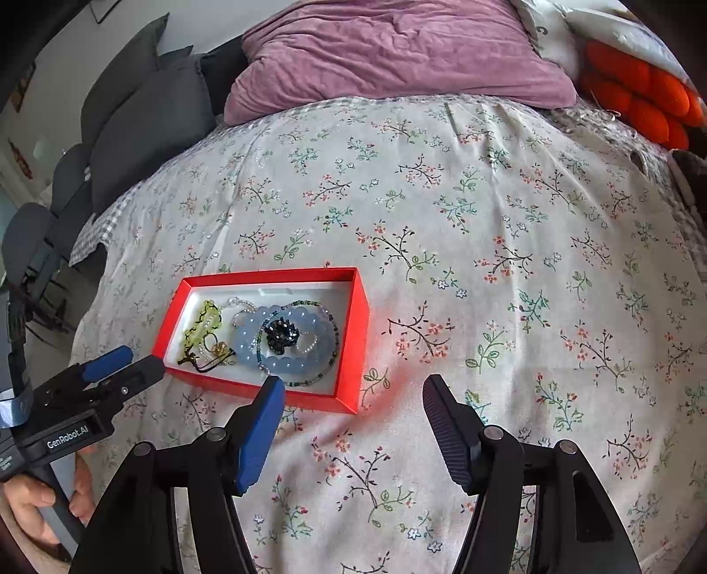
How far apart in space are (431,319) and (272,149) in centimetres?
34.5

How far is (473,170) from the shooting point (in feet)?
0.877

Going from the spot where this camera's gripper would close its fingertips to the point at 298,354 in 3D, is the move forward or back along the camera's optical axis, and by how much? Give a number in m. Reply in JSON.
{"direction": "forward", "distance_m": 0.056}

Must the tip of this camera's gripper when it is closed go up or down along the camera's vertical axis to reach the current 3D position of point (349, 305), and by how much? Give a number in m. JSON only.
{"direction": "up", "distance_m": 0.040}

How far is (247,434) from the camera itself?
74 mm

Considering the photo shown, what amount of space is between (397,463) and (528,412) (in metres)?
0.101

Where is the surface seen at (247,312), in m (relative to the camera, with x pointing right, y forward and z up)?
(-0.089, 0.215, -0.001)

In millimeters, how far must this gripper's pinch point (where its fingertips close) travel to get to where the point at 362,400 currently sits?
75

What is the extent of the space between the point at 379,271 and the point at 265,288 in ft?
0.334

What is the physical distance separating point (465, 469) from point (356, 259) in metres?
0.217

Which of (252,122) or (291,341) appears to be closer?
(291,341)

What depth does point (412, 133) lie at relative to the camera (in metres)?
0.301

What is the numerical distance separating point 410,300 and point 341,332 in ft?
0.244

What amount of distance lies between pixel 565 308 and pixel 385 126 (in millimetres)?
324

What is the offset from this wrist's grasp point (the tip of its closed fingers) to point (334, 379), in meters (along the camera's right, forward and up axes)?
(-0.015, 0.046, -0.008)

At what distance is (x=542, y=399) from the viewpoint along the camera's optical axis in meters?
0.158

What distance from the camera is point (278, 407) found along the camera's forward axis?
100mm

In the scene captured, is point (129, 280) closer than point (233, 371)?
No

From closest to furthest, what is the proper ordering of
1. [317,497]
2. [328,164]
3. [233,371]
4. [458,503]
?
[458,503], [317,497], [233,371], [328,164]

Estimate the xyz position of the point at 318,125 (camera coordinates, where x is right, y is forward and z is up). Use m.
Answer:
(-0.056, 0.351, 0.290)

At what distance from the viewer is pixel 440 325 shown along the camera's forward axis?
0.208 m

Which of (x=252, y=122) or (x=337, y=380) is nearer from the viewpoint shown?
(x=337, y=380)

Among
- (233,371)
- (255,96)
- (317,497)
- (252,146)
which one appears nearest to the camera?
(317,497)

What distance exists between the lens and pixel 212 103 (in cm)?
59.4

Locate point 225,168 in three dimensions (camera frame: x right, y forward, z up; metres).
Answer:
(-0.219, 0.379, 0.242)

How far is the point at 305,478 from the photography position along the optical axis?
6.76 inches

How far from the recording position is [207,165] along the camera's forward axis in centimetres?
40.1
